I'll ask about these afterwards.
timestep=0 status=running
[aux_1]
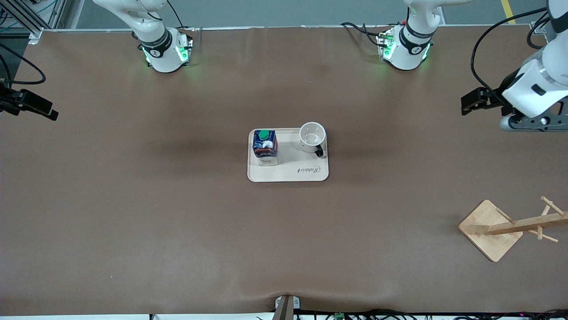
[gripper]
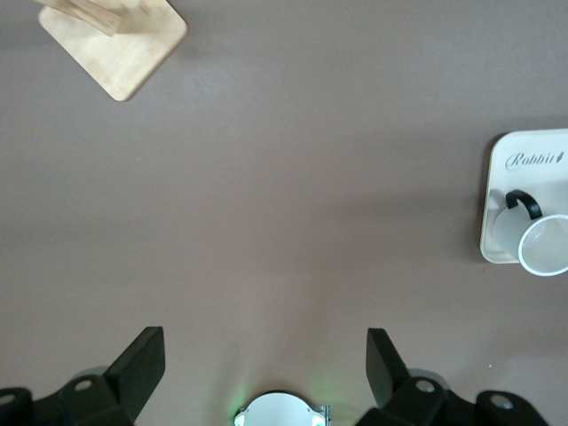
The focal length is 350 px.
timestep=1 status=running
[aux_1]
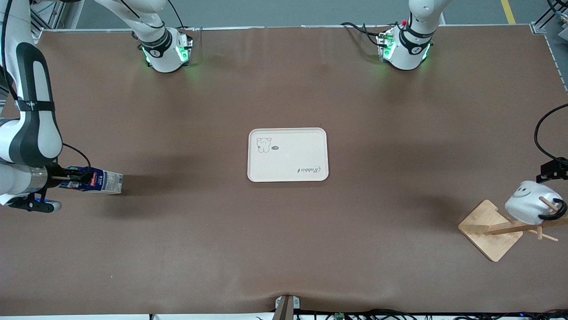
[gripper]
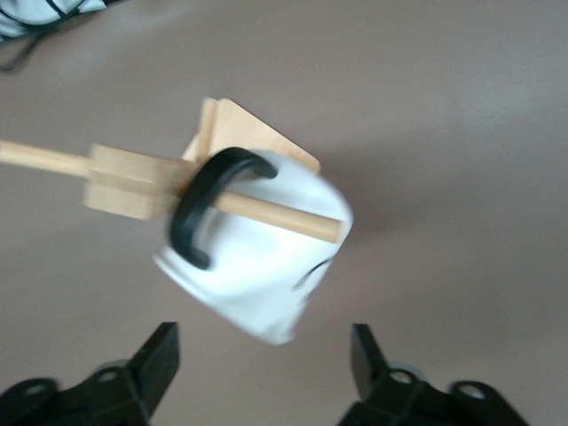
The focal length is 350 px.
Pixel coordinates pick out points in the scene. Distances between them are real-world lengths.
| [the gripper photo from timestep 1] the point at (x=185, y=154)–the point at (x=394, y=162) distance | 0.283 metres |
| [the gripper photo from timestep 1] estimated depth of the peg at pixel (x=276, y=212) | 0.146 metres |
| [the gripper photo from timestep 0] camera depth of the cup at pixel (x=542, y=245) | 0.563 metres |
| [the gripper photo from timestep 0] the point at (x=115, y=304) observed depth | 0.653 metres |
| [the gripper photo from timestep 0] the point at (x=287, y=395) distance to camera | 0.692 metres |
